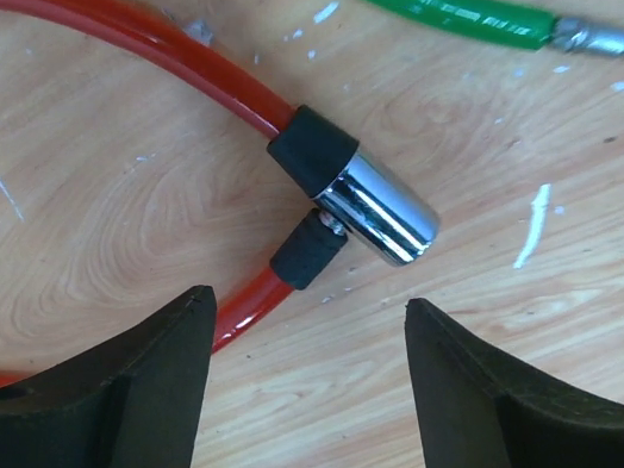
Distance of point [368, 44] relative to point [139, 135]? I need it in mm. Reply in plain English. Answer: Between point [139, 135] and point [368, 44], the distance is 84 mm.
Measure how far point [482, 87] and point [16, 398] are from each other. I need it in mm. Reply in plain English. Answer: Point [16, 398] lies at a distance from point [482, 87] of about 157 mm.
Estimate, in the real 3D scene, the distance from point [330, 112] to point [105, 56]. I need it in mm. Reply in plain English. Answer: A string stretched from point [330, 112] to point [105, 56] would measure 77 mm.
